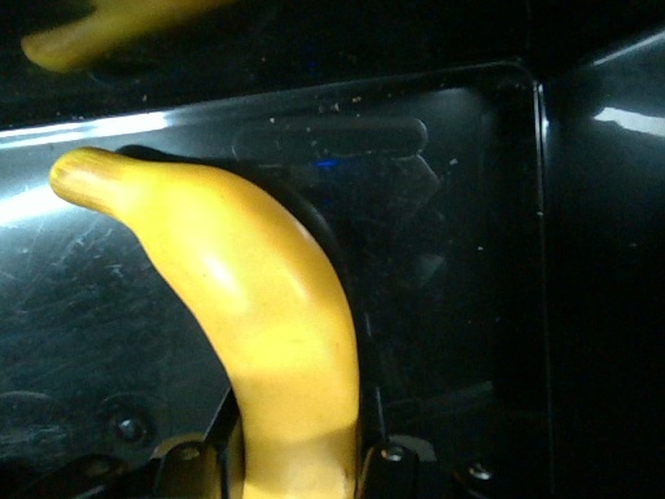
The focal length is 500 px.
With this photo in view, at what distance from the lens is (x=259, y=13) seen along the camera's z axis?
0.085m

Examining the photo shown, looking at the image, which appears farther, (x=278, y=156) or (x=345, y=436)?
(x=278, y=156)

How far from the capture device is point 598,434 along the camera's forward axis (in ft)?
0.498

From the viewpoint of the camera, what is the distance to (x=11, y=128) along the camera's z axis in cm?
15.7

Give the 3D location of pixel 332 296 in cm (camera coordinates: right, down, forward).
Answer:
(0.0, 1.2, 13.4)

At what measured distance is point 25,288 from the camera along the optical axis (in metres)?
0.170

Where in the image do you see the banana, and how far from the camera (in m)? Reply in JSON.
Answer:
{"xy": [266, 340], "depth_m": 0.129}

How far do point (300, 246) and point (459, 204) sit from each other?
0.057 metres

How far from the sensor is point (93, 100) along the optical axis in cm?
13.5

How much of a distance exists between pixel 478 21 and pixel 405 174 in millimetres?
57

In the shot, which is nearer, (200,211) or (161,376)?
(200,211)

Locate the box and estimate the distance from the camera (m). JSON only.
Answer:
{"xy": [615, 289], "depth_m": 0.134}

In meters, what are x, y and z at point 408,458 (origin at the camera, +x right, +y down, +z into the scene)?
(0.018, 0.049, 0.117)

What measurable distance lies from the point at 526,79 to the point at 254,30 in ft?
0.307

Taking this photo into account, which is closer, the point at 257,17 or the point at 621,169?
the point at 257,17

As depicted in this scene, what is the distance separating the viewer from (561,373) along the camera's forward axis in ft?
0.540

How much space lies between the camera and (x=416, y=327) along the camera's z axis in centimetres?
16.9

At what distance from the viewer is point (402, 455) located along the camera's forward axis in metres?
0.118

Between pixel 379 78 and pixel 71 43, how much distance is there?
0.090 metres
